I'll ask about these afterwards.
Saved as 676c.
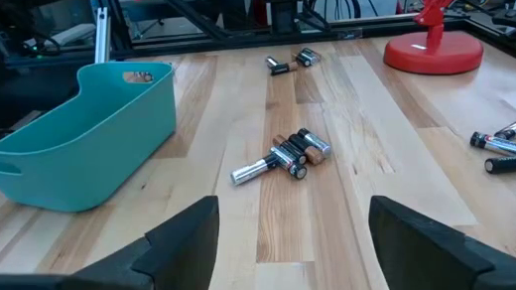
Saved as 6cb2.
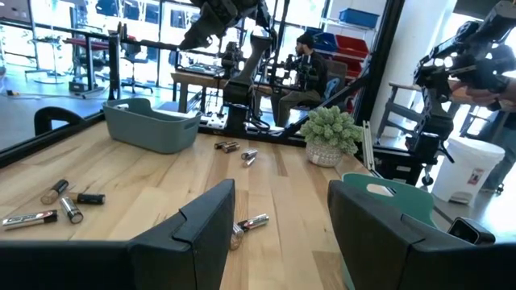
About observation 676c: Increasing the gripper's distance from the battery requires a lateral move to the left.
